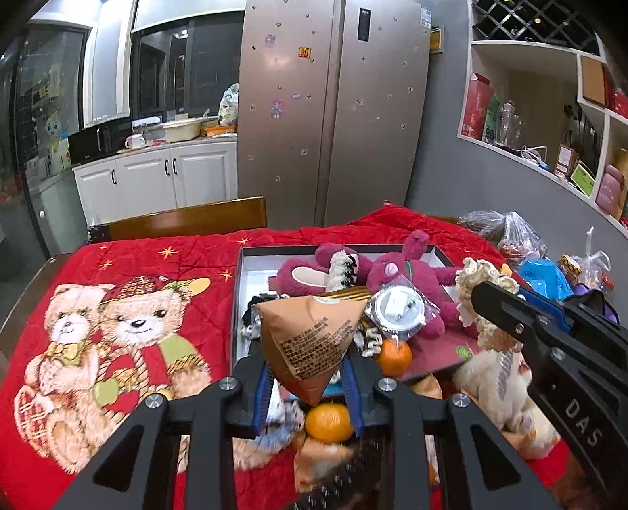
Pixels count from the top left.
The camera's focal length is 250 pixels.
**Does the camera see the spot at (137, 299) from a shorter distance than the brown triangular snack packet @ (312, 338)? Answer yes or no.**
No.

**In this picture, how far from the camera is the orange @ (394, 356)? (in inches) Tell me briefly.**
That's 8.2 inches.

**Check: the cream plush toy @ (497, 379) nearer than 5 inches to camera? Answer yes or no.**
No.

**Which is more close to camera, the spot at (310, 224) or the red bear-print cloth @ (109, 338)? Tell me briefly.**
The red bear-print cloth @ (109, 338) is closer to the camera.

